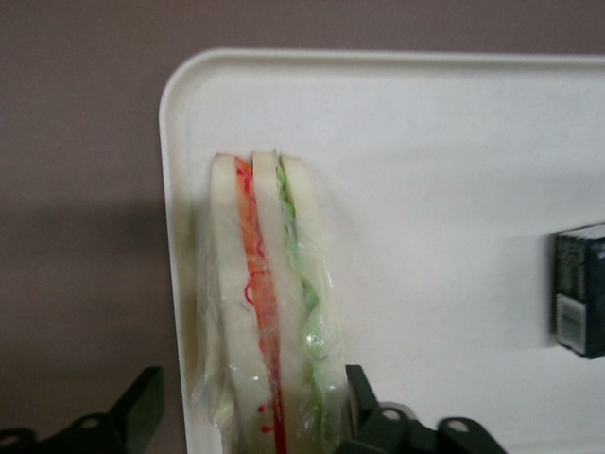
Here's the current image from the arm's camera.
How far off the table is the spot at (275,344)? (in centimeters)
7.2
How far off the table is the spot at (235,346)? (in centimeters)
7.4
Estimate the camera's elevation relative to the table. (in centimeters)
20.8
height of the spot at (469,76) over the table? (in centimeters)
0.0
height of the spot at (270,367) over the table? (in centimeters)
7.8
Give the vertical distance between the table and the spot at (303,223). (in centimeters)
3.3
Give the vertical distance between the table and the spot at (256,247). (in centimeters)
4.2
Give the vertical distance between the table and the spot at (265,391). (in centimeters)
8.4
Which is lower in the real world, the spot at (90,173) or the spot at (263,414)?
spot at (90,173)
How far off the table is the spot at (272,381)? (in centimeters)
8.2
